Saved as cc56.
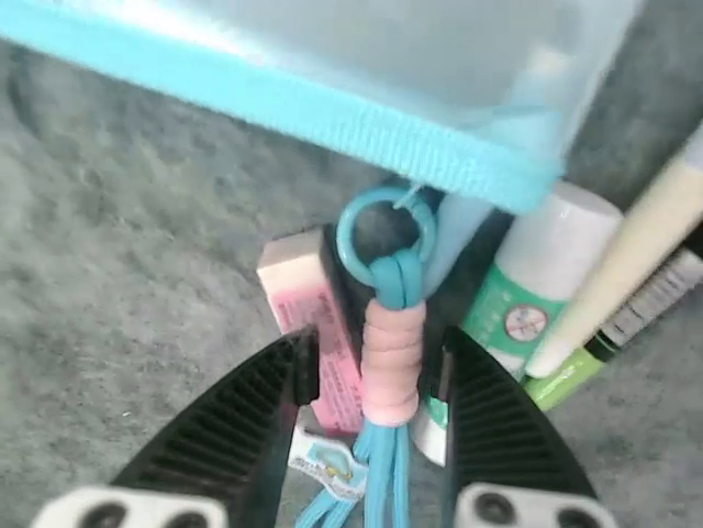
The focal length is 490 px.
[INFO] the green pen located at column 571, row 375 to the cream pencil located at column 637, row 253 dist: 4.1 centimetres
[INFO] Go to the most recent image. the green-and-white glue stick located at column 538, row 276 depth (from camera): 12.4 centimetres
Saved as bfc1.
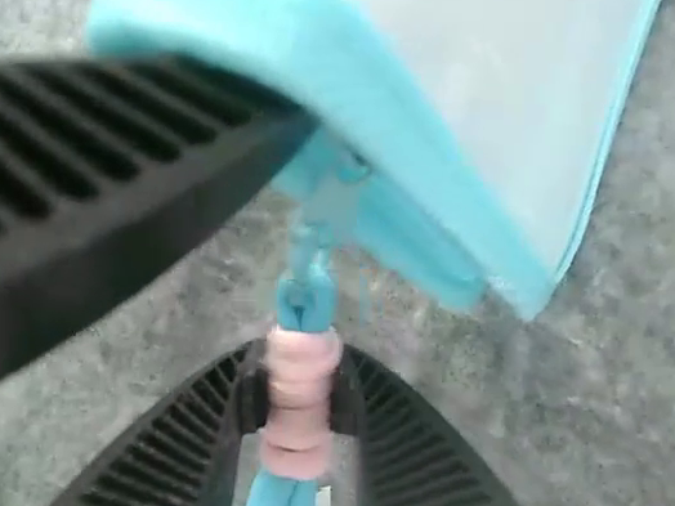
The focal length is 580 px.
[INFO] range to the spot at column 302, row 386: 12.3 centimetres
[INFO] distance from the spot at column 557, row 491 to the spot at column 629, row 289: 6.0 centimetres
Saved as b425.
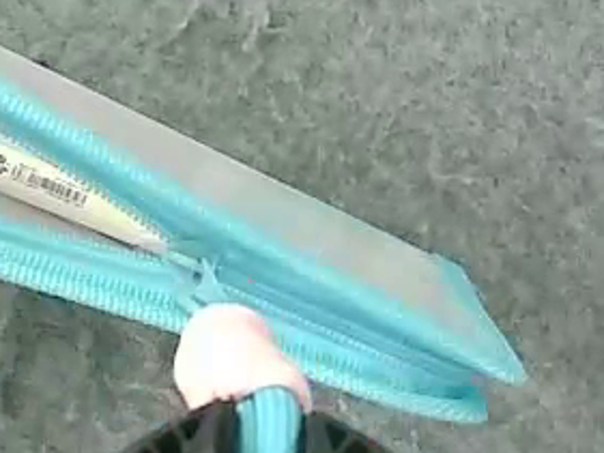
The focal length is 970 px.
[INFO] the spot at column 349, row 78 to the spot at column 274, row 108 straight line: 2.8 centimetres
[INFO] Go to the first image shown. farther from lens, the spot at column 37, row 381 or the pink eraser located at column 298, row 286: the spot at column 37, row 381
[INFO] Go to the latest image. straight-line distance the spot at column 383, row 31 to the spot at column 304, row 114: 4.2 centimetres
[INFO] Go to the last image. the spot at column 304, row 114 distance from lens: 32.9 centimetres
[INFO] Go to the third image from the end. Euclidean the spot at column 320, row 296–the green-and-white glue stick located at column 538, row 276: 5.6 centimetres
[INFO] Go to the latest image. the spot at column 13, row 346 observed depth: 30.2 centimetres
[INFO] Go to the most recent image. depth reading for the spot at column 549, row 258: 33.2 centimetres
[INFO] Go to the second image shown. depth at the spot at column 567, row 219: 17.3 centimetres
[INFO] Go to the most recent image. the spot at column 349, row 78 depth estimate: 33.3 centimetres
